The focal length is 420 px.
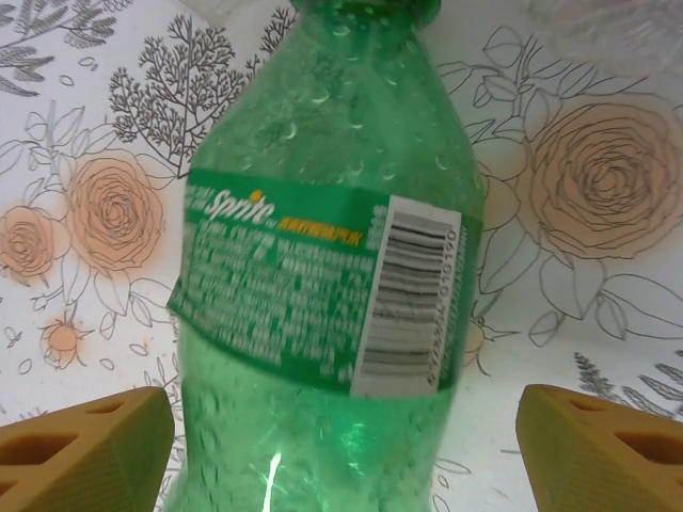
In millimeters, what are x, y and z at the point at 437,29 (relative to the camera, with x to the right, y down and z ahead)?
(24, -58, 107)

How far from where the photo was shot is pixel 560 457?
0.252 feet

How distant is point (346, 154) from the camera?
6.5cm

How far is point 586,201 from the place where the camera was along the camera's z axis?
10.4 cm

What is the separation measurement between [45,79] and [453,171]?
14.6 cm

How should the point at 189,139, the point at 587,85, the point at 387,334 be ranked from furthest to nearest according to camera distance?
the point at 189,139
the point at 587,85
the point at 387,334

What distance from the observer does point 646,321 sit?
0.342ft

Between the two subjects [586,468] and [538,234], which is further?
[538,234]

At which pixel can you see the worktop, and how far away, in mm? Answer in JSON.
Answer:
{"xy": [598, 192], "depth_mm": 103}

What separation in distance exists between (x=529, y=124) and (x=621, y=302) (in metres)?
0.05

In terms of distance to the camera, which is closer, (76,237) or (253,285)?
(253,285)

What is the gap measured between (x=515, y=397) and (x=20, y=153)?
0.596 ft

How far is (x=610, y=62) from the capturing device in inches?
3.88

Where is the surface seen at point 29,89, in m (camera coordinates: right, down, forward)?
(-0.108, -0.057, 0.143)

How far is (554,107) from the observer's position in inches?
4.05

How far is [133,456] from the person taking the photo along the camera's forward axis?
7.9cm

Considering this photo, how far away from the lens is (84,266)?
0.483 feet

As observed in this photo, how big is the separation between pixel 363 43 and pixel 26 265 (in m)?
0.15
